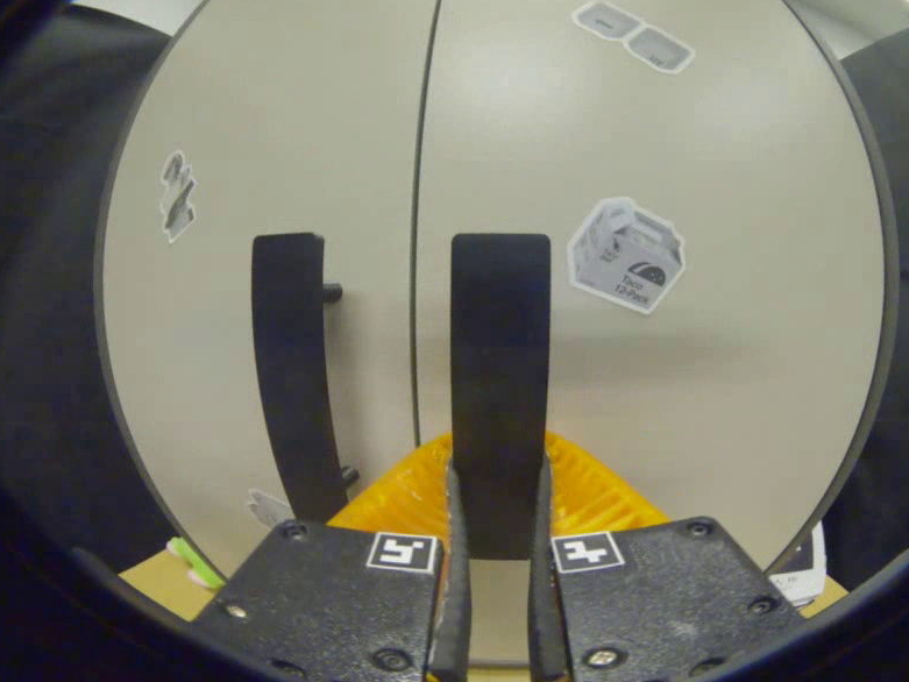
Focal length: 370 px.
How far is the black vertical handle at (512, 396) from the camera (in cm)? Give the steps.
Physical size ≈ 2.7 cm
Opposite edges: (452, 396), (546, 396)
Apparent size = 546 - 452 = 94 px
Depth = focal length · physical size / apparent size = 370 · 2.7 / 94 = 10.6 cm
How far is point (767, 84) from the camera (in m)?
0.117
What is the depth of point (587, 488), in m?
0.091
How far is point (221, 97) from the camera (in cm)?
13.6
